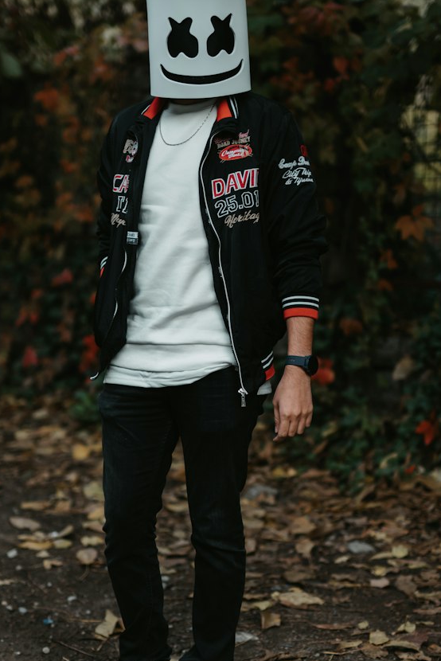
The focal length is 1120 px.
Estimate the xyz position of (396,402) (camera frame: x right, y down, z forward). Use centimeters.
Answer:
(97, 40, 613)

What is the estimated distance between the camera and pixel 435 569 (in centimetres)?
476

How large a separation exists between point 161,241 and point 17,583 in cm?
213

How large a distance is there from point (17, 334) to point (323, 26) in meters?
3.49

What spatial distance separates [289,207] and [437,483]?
272cm

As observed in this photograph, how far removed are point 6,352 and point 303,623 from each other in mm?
4537

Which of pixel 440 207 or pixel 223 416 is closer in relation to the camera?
pixel 223 416

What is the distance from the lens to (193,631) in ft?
11.4

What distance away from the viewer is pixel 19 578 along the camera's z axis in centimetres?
482

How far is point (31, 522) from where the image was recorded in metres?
5.56

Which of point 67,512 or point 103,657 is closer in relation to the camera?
point 103,657

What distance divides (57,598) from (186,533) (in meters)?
0.95

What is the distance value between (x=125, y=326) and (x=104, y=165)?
55 cm

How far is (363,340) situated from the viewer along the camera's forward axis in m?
6.19

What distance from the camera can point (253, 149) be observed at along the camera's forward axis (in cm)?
322

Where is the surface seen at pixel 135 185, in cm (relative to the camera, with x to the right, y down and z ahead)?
(-25, -42, 326)

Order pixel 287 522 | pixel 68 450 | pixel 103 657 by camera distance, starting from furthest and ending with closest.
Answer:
pixel 68 450, pixel 287 522, pixel 103 657

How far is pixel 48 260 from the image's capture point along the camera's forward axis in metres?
8.07

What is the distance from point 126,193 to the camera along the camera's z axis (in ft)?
10.8

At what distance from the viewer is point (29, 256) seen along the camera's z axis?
8.27 meters

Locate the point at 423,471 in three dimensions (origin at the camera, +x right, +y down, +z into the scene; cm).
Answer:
(104, 72, 570)

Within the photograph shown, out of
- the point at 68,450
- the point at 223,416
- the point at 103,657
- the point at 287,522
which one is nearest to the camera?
the point at 223,416

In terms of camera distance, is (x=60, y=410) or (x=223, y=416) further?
(x=60, y=410)
